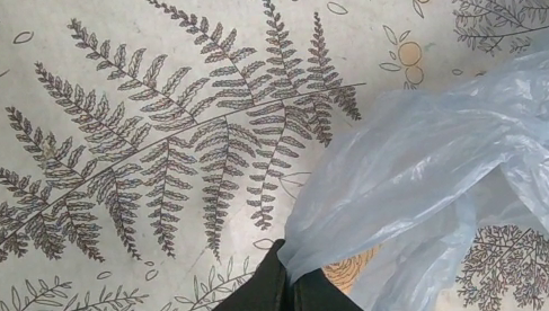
How far off is the spot at (111, 138) from whoever took this picture? -> Seen from the camera, the spot at (111, 138) lies at a depth of 18.1 centimetres.
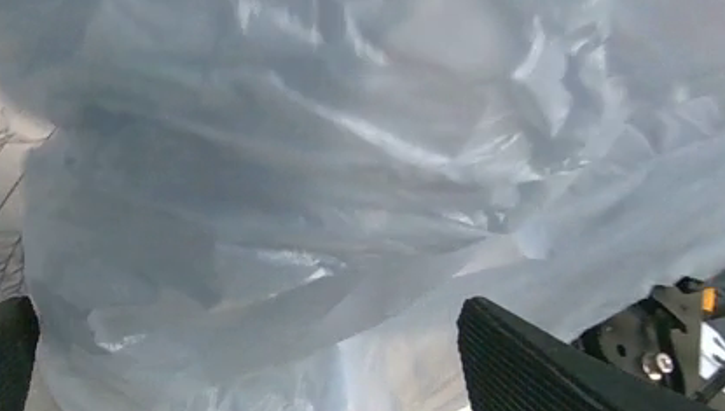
How far off is the spot at (137, 217) from whoever took this picture? -> Seen from the camera, the spot at (137, 217) lies at a depth of 12.8 centimetres.
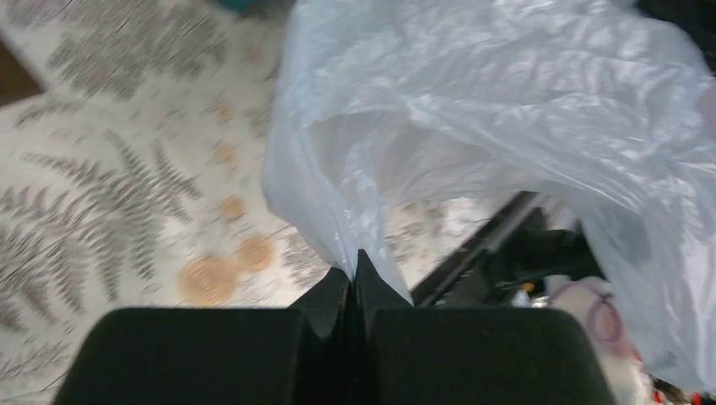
How far off is the spot at (255, 288) from whoever took this picture? -> Seen from the camera, the spot at (255, 288) lies at a depth of 28.1 centimetres.
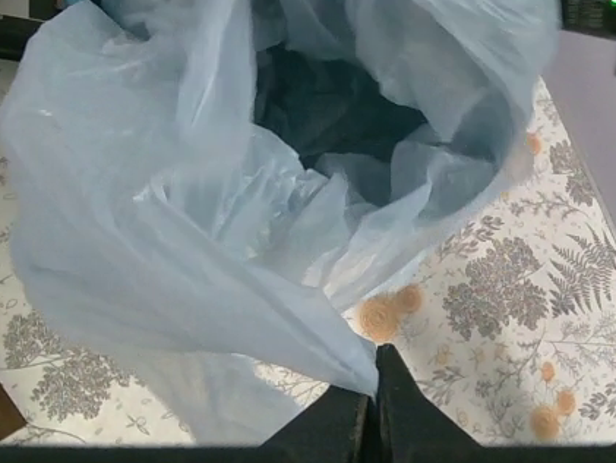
How far off is the spot at (346, 453) from whoever took this picture? -> Seen from the camera, the spot at (346, 453) lies at a depth of 8.1 centimetres.
